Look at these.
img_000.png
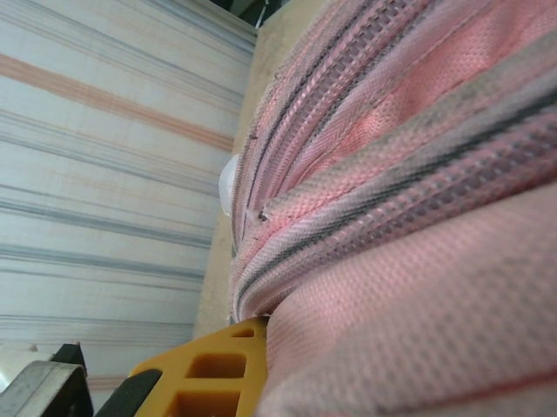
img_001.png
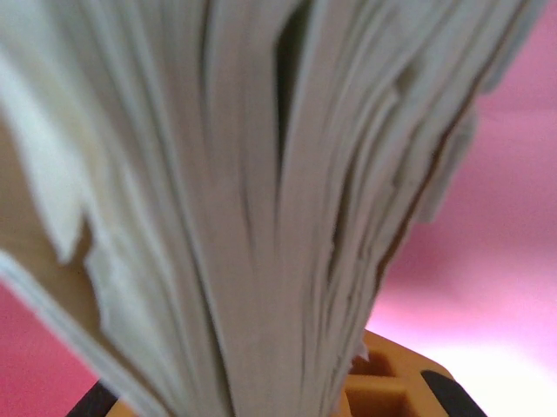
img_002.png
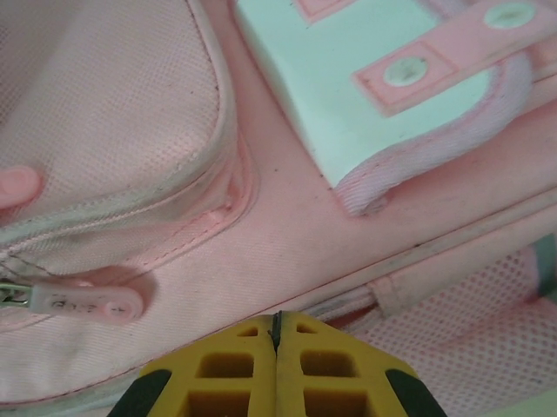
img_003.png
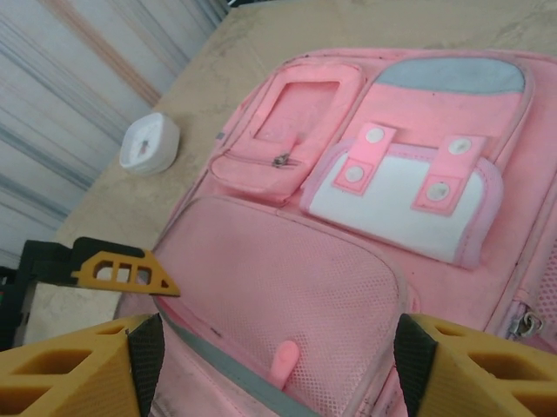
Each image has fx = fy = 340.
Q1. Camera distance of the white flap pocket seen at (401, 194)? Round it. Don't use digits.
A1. eight inches

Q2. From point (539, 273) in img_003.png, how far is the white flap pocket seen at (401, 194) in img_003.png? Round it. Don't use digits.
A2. three inches

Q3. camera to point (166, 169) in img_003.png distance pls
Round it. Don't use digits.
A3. twenty-one inches

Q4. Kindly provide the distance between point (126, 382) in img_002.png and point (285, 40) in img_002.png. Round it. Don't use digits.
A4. five inches

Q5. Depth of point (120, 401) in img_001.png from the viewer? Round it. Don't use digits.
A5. two inches

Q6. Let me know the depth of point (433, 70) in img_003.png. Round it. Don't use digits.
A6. ten inches

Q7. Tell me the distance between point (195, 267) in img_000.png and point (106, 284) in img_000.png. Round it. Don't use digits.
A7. seven inches

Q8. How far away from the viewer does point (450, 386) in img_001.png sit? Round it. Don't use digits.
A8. two inches

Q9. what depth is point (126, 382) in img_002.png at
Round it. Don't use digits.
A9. four inches

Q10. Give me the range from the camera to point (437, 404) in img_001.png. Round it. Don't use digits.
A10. two inches

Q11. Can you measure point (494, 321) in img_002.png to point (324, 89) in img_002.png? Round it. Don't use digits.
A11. four inches

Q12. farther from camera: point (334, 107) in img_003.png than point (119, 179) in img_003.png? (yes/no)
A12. no

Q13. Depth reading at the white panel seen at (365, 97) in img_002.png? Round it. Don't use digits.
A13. four inches

